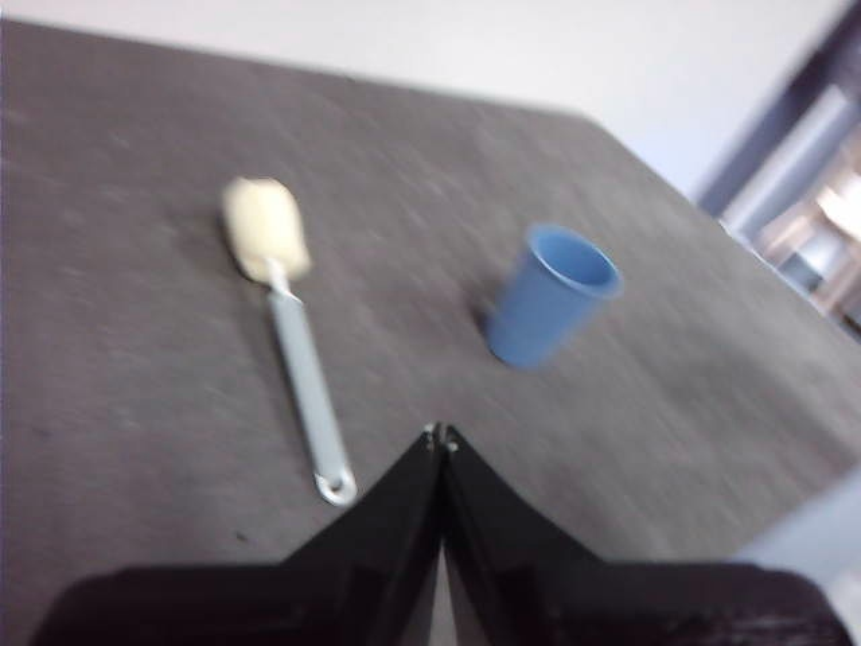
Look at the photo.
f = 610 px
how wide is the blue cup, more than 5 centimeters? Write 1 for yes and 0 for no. 1
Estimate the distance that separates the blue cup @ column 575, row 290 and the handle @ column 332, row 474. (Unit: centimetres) 21.8 centimeters
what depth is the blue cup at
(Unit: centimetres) 45.4 centimeters
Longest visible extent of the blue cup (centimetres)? 12.1 centimeters
